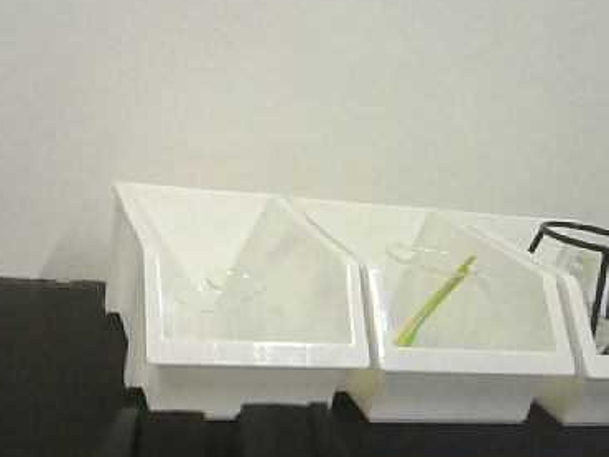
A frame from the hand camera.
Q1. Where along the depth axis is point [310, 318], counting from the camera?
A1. 0.591 metres or so.

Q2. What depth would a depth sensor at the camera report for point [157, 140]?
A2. I'd estimate 0.743 metres.

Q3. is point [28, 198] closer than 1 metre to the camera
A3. yes

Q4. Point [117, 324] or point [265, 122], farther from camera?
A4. Point [265, 122] lies farther out.

